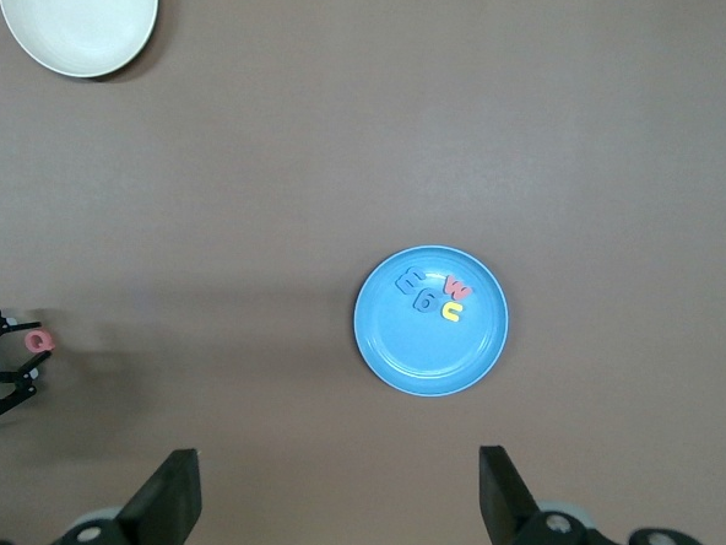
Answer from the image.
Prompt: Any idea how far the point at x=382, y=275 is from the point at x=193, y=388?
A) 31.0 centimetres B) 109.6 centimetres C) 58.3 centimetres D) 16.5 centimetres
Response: A) 31.0 centimetres

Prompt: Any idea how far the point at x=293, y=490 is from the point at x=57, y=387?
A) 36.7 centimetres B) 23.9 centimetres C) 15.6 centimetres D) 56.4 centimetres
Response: A) 36.7 centimetres

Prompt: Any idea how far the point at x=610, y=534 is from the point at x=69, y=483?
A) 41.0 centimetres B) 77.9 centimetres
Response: B) 77.9 centimetres

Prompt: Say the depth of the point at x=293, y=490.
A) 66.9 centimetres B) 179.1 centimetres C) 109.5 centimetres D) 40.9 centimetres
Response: A) 66.9 centimetres

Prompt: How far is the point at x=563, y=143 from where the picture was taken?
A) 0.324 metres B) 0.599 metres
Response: B) 0.599 metres

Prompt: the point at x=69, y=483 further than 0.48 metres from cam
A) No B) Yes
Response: B) Yes

